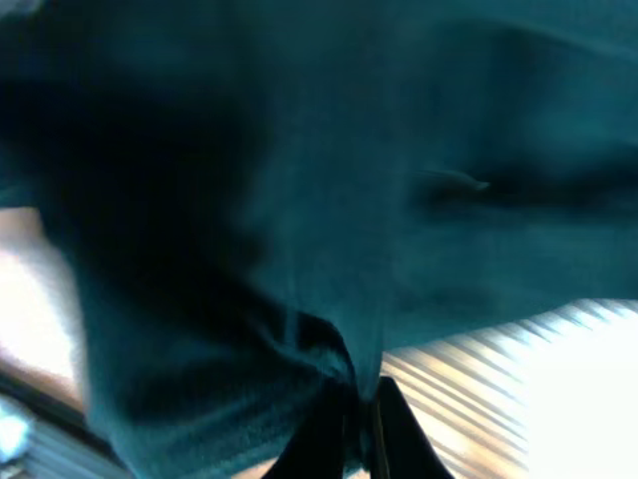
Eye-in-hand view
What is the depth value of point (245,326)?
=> 17.7 cm
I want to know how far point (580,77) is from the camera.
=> 11.5 cm
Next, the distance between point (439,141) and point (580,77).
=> 4.3 cm
